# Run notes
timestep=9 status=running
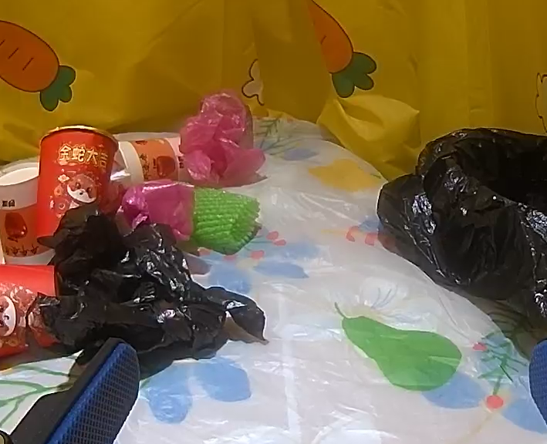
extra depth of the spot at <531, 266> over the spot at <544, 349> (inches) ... 7.0
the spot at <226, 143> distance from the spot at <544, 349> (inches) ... 15.7
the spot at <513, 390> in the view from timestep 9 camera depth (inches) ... 9.6
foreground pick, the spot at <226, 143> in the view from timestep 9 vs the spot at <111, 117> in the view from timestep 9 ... spot at <226, 143> in the view from timestep 9
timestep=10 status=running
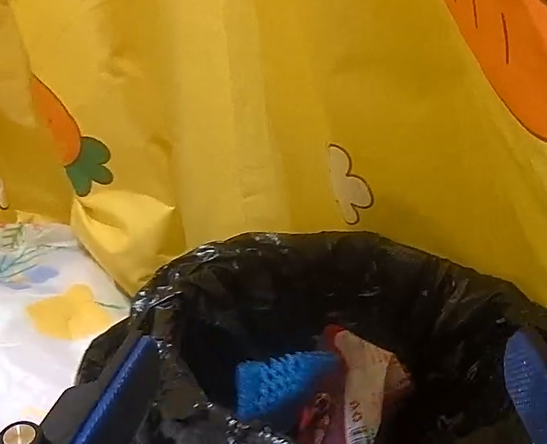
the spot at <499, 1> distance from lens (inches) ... 5.3
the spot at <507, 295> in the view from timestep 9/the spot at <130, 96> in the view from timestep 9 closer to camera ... spot at <507, 295> in the view from timestep 9
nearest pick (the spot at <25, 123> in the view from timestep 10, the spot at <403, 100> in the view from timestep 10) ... spot at <403, 100> in the view from timestep 10
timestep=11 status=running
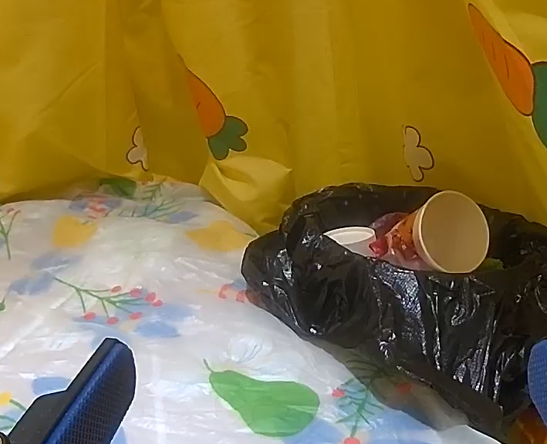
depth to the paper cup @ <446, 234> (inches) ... 15.0
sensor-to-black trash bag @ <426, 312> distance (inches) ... 12.2
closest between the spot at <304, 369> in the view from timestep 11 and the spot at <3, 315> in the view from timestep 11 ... spot at <304, 369> in the view from timestep 11
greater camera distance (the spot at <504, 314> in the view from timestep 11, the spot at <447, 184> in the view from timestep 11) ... spot at <447, 184> in the view from timestep 11
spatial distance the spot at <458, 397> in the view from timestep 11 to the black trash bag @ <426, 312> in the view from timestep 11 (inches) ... 2.6
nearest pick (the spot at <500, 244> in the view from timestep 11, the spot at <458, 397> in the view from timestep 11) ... spot at <458, 397> in the view from timestep 11
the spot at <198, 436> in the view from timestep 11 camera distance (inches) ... 11.0
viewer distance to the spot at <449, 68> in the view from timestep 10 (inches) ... 10.9
